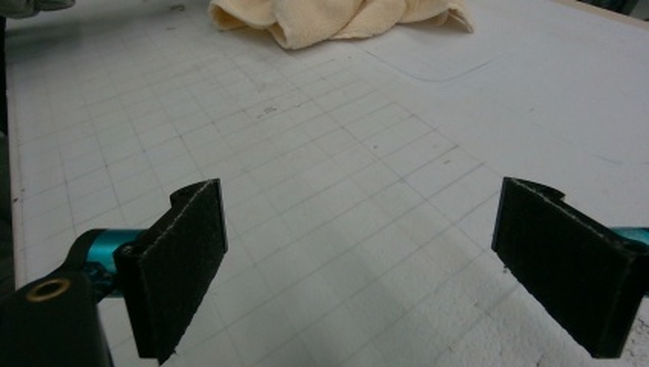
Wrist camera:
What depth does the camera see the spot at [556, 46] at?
Along the camera's viewing axis, the spot at [556, 46] is 290 mm out.
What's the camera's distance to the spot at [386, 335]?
Relative to the camera, the spot at [386, 335] sits at a depth of 136 mm.
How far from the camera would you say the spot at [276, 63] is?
The depth of the spot at [276, 63] is 284 mm.
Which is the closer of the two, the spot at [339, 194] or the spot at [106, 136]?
Of the spot at [339, 194] and the spot at [106, 136], nearest the camera position is the spot at [339, 194].
